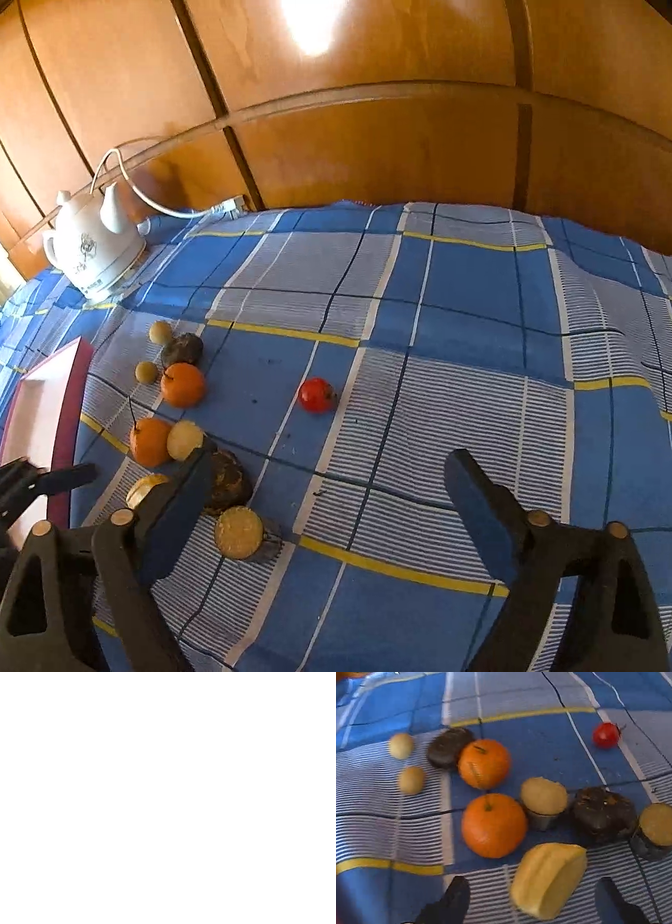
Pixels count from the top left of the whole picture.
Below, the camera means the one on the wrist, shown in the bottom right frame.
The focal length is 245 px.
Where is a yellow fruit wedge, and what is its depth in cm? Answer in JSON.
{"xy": [548, 880], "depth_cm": 13.0}
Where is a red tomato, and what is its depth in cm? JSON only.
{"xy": [606, 734], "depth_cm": 21.2}
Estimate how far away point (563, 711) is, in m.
0.25
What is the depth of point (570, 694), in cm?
27.0
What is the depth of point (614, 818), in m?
0.15
